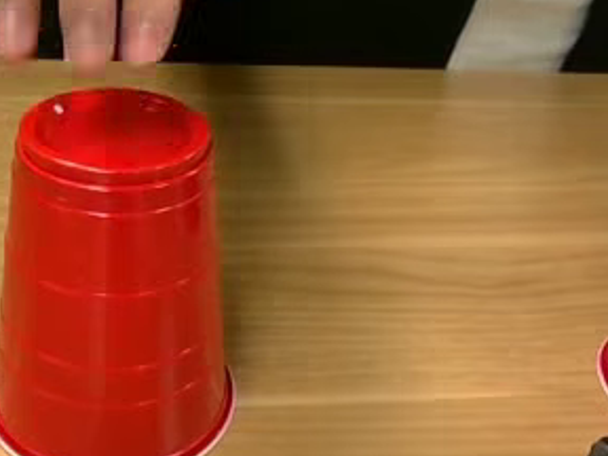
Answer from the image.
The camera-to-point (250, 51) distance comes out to 25 inches.
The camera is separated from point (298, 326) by 14 inches.
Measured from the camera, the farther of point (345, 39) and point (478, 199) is point (345, 39).
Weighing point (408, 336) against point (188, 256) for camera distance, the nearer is point (188, 256).
